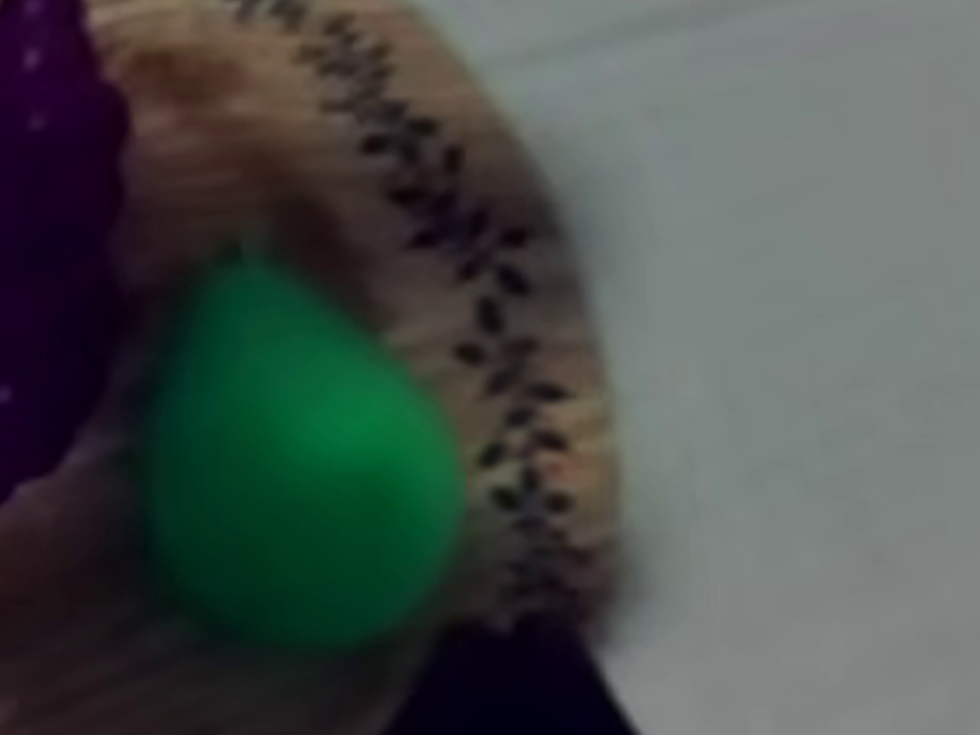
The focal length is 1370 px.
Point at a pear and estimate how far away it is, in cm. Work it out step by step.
Pixel: (295, 467)
Endpoints: (152, 403), (460, 537)
Span in pixels = √((460 - 152)² + (537 - 403)²) = 336 px
Real span ≈ 6.2 cm
Distance from the camera = focal length × real span / span in pixels = 1370 × 6.2 / 336 = 25.3 cm
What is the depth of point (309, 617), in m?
0.241
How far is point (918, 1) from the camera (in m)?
0.369
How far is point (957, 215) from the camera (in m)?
0.364
